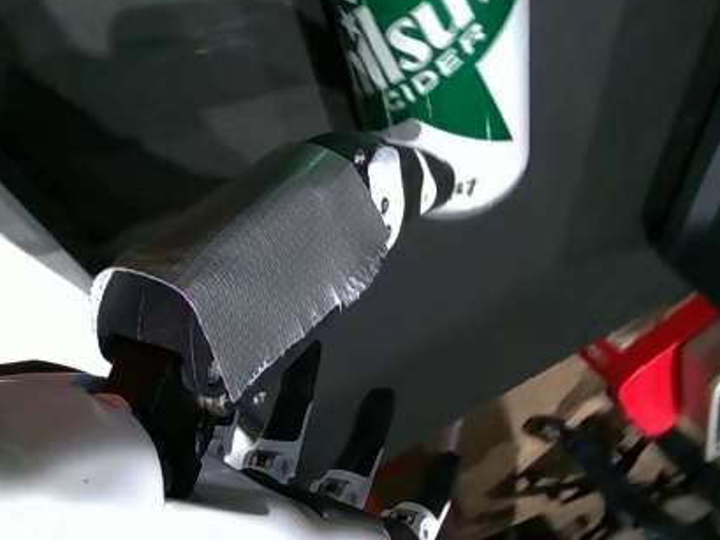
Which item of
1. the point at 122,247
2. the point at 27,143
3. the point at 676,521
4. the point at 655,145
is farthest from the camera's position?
the point at 676,521

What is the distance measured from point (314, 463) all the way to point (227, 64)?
25.8cm

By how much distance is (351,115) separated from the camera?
23.4cm

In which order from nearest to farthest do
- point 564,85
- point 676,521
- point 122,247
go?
1. point 122,247
2. point 564,85
3. point 676,521

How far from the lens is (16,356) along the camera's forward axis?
23.6 cm

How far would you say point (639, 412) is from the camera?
1.312 m

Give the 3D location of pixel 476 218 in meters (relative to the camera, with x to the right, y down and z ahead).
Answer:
(0.050, -0.022, 0.309)

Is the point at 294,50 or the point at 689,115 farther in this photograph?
the point at 689,115

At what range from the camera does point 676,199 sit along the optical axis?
14.54 inches

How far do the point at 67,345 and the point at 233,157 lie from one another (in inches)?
3.68

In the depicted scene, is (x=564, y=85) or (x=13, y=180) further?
(x=564, y=85)

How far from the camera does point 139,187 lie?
213 mm

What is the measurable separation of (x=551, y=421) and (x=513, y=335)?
2.048 m

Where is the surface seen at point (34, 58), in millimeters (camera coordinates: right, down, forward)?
(-83, -54, 171)

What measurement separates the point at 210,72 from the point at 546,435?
91.30 inches

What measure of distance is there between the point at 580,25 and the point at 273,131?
4.74 inches

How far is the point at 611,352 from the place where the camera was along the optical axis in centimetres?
118.6

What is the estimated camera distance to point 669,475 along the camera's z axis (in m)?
2.482

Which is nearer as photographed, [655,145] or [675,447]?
[655,145]

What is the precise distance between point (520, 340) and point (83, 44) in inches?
11.81

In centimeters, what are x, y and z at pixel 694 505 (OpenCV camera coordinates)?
(111.3, 78.9, 234.9)

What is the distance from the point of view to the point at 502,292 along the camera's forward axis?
361 millimetres

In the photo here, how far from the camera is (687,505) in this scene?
235.8cm
